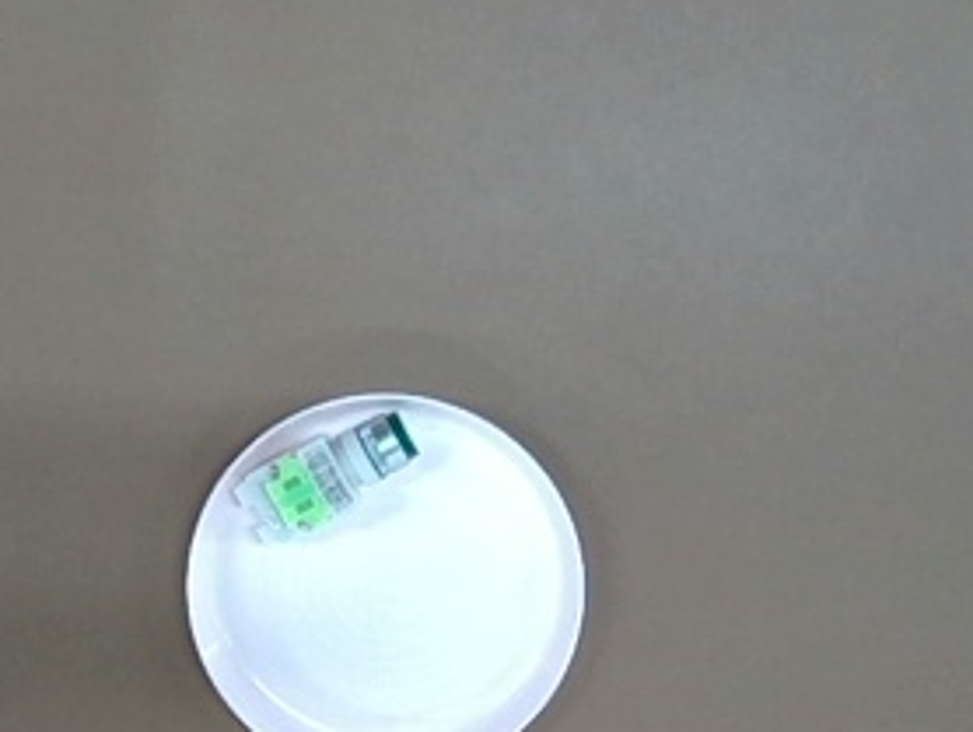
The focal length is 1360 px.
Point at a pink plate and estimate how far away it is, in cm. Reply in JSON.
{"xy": [421, 670], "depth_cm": 65.2}
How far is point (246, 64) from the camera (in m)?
0.611
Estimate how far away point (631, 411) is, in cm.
63.0
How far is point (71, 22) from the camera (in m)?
0.610
